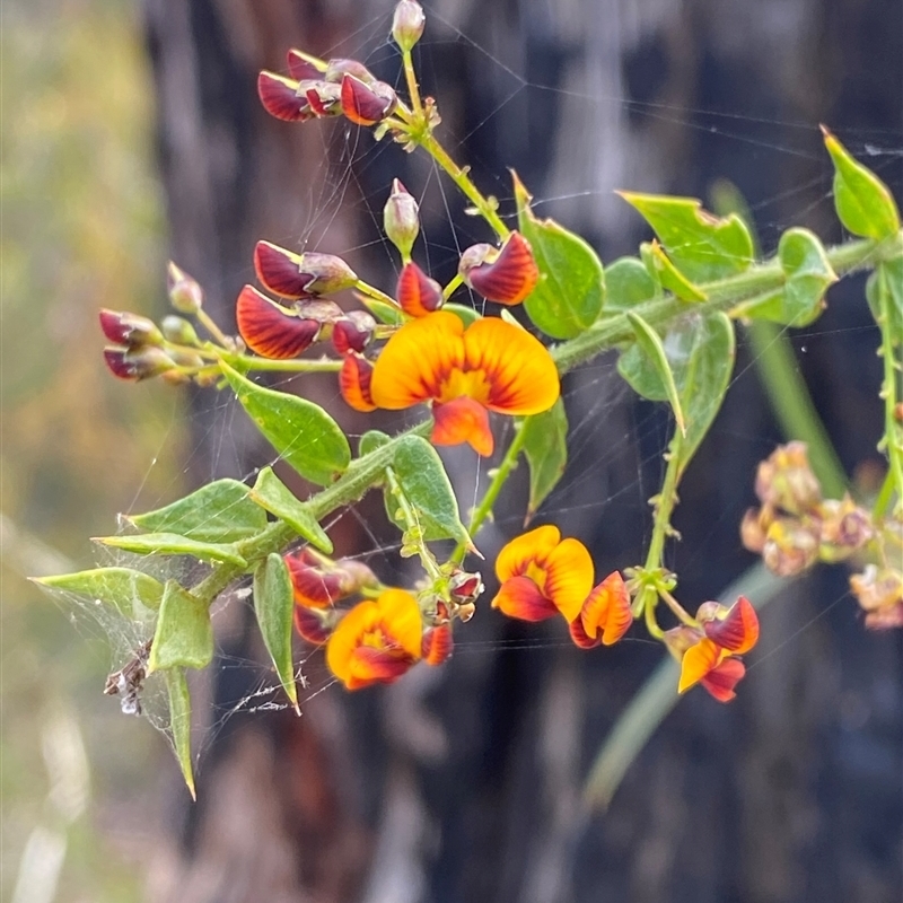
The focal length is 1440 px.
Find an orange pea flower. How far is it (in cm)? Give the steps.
Pixel: (465, 376)
Endpoints: (375, 369), (558, 383)
Apparent span = sqrt((558 - 375)**2 + (383 - 369)**2) = 184 px
True span ~ 1.1 cm
Depth = focal length * true span / apparent span = 1440 * 1.1 / 184 = 8.6 cm
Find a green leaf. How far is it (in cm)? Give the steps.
Pixel: (560, 274)
Endpoints: (516, 174), (580, 332)
Apparent span = sqrt((580 - 516)**2 + (332 - 174)**2) = 170 px
True span ~ 1.2 cm
Depth = focal length * true span / apparent span = 1440 * 1.2 / 170 = 10.2 cm
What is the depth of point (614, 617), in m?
0.090
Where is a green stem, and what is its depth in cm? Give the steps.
Pixel: (713, 303)
Endpoints: (553, 352), (876, 244)
Apparent span = sqrt((876 - 553)**2 + (352 - 244)**2) = 341 px
True span ~ 2.5 cm
Depth = focal length * true span / apparent span = 1440 * 2.5 / 341 = 10.6 cm
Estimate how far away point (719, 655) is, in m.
0.095
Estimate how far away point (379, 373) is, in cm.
8.9
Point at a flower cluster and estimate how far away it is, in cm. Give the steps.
Pixel: (373, 619)
Endpoints: (296, 601), (452, 637)
Apparent span = sqrt((452 - 296)**2 + (637 - 601)**2) = 160 px
True span ~ 1.1 cm
Depth = focal length * true span / apparent span = 1440 * 1.1 / 160 = 9.9 cm
